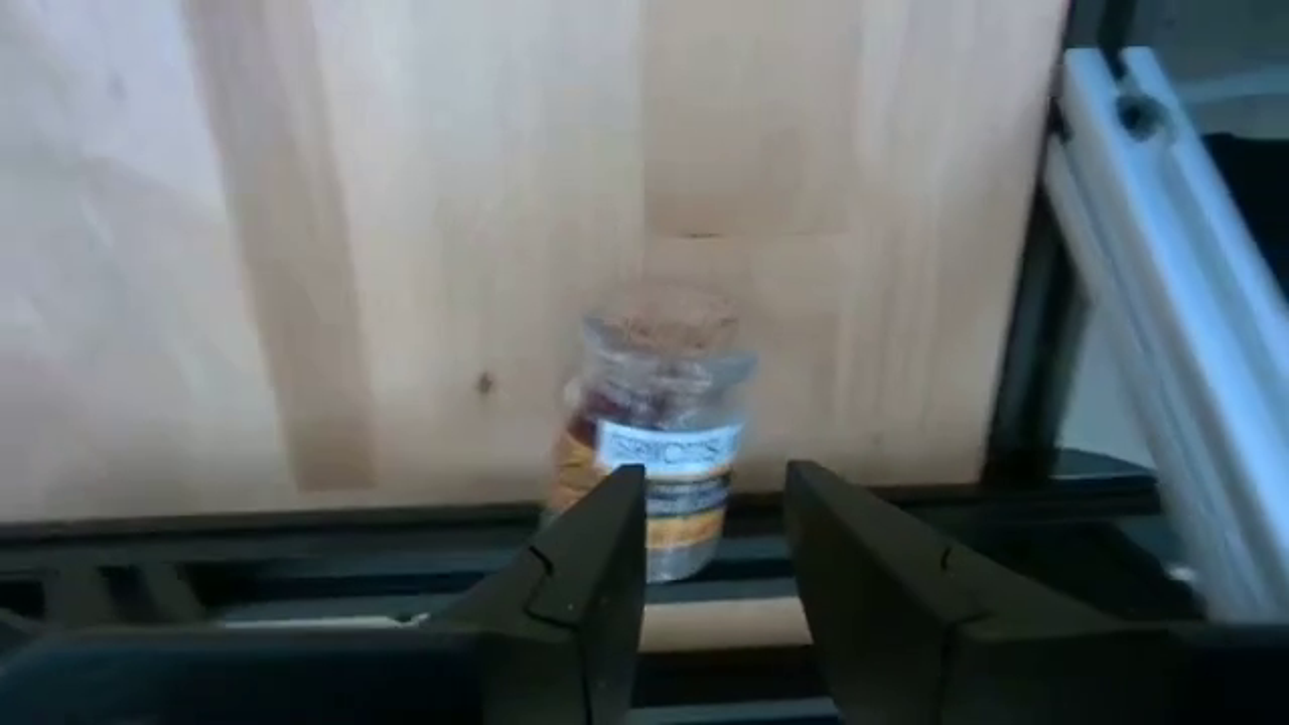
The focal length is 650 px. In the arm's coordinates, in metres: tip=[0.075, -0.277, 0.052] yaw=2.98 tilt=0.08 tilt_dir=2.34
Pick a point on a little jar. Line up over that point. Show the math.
Little jar: at (655, 438)
Going straight down, the gripper lands at: (692, 417)
Offset right in the picture ≈ -0.007 m
Offset up in the picture ≈ -0.004 m
Picture right, in the arm's axes = (cos(yaw), sin(yaw)) = (cos(2.98), sin(2.98)) = (-0.987, 0.161)
Picture up, in the arm's axes = (-sin(yaw), cos(yaw)) = (-0.161, -0.987)
Move = offset right * picture right + offset up * picture up = -0.007 * (-0.987, 0.161) + (-0.004) * (-0.161, -0.987) = (0.008, 0.003) m
Goal = tip + move = (0.075, -0.277) + (0.008, 0.003) = (0.083, -0.274) m
Length of the move = sqrt(0.008^2 + 0.003^2) = 0.009 m
Lined up before the move (within 0.02 m)? 0.009 < 0.02, so yes
